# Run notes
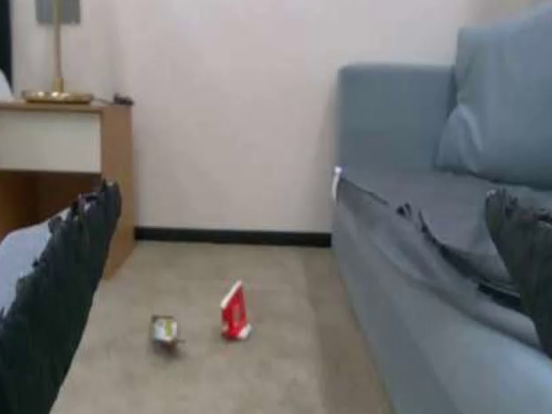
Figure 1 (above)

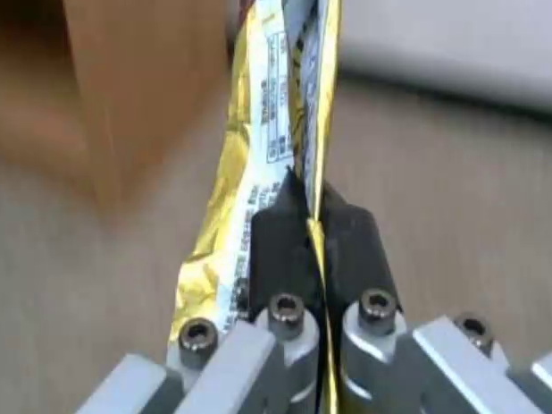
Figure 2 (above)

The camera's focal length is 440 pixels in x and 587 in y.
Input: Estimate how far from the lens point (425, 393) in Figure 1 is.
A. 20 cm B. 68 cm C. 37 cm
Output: B
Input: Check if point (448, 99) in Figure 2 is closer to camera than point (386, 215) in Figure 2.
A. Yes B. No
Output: B
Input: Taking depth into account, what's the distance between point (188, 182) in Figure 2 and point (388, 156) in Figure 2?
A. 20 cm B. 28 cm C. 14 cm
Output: B
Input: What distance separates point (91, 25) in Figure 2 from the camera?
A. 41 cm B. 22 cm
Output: A
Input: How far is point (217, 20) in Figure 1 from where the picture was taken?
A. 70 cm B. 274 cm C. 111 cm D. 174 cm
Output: D
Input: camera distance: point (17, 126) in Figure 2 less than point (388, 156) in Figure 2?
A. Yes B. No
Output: A
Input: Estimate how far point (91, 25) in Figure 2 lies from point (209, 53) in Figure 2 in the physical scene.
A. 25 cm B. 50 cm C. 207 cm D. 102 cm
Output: A
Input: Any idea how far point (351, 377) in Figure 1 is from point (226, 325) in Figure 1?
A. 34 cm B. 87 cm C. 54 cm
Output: A
